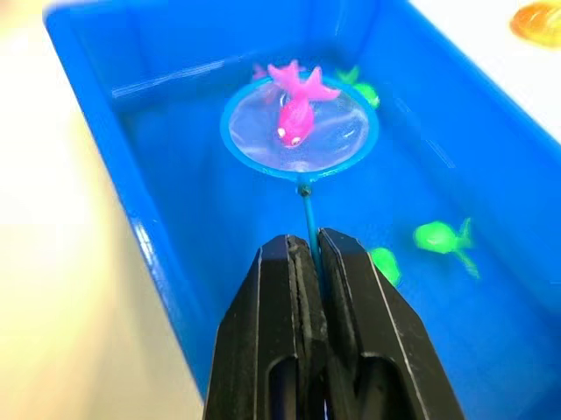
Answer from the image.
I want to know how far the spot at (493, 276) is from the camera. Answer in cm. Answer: About 18.9 centimetres.
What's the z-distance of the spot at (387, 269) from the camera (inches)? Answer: About 6.9 inches.
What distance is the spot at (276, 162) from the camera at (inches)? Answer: About 6.1 inches.
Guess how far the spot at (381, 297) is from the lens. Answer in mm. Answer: About 65 millimetres.
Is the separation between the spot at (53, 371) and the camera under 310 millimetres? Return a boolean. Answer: True
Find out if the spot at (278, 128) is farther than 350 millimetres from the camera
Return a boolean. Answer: False
